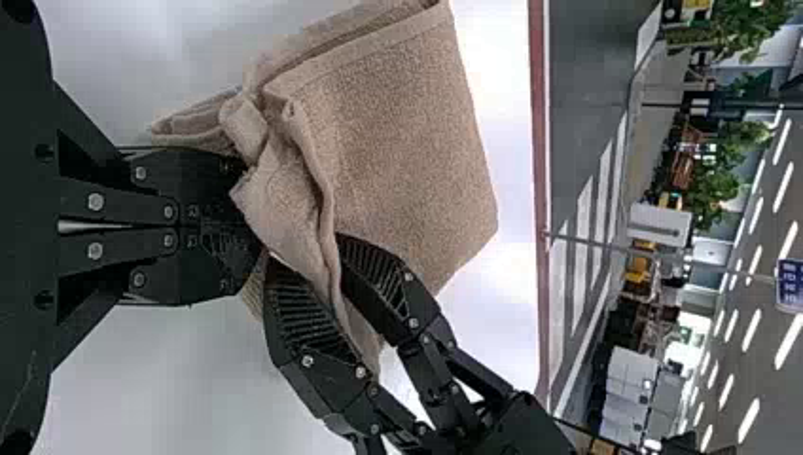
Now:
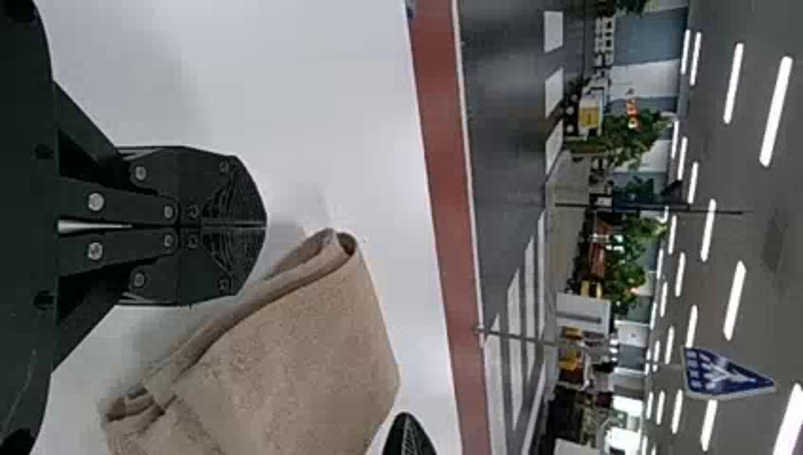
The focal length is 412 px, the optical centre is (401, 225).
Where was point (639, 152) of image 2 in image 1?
[758, 39]
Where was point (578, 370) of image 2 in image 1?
[645, 283]
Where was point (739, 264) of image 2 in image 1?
out of view
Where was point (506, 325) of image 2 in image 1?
[574, 232]
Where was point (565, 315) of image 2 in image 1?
[638, 226]
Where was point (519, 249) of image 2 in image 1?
[595, 155]
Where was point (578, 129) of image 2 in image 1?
[681, 13]
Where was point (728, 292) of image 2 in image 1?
out of view
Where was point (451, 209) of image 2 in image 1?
hidden
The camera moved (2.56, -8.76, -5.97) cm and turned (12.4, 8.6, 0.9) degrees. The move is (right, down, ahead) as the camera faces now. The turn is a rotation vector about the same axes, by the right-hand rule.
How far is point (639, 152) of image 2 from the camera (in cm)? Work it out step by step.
In image 1: (758, 39)
Lens distortion: small
Corrected for the turn = (758, 39) rotated by (-12.4, -8.6, -0.9) degrees = (642, 147)
Disparity in y = 147 - 152 = -5 px, too small to triangulate
Depth ≈ 808.5 cm
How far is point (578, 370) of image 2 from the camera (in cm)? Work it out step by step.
In image 1: (645, 283)
Lens distortion: small
Corrected for the turn = (645, 283) rotated by (-12.4, -8.6, -0.9) degrees = (579, 367)
Disparity in y = 367 - 370 = -3 px, too small to triangulate
Depth ≈ 852.4 cm
